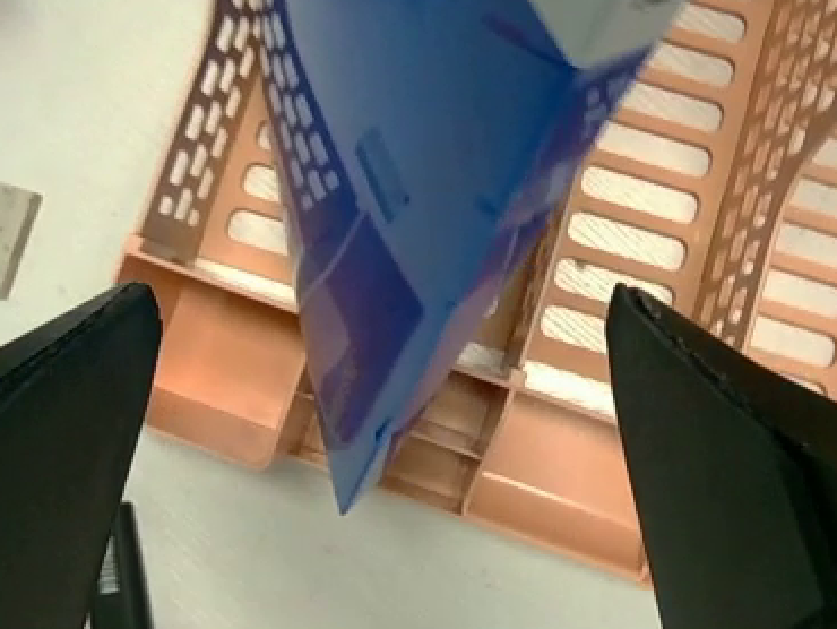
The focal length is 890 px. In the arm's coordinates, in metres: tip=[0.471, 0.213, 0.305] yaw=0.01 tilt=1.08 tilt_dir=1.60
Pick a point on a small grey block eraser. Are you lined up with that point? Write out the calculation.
Small grey block eraser: pixel (3, 231)
Where the gripper would land if lowered vertically: (404, 330)
Offset right in the image ≈ -0.207 m
Offset up in the image ≈ 0.056 m
Image right, in the arm's axes = (cos(yaw), sin(yaw)) = (cos(0.01), sin(0.01)) = (1.000, 0.010)
Image up, in the arm's axes = (-sin(yaw), cos(yaw)) = (-0.010, 1.000)
Move = offset right × image right + offset up × image up = -0.207 × (1.000, 0.010) + 0.056 × (-0.010, 1.000) = (-0.208, 0.054) m
Goal = tip + move = (0.471, 0.213) + (-0.208, 0.054) = (0.263, 0.267) m
Length of the move = √((-0.208)² + 0.054²) = 0.215 m
Lined up (within 0.02 m)? 0.215 ≥ 0.02, so no
